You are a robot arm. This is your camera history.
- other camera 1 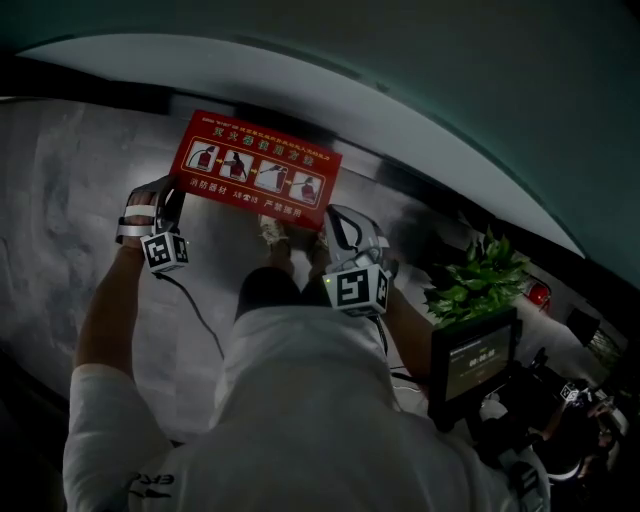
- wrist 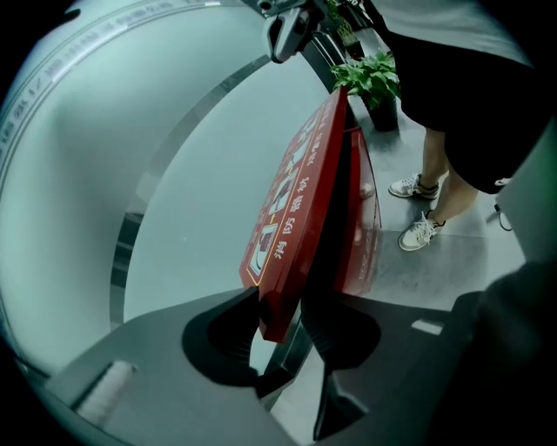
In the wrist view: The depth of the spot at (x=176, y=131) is 0.238 m.
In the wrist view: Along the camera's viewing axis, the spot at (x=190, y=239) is 0.293 m out.
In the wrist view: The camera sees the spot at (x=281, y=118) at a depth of 0.461 m.
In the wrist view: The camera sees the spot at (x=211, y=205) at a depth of 0.325 m.
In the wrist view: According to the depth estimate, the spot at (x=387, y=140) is 0.726 m from the camera.
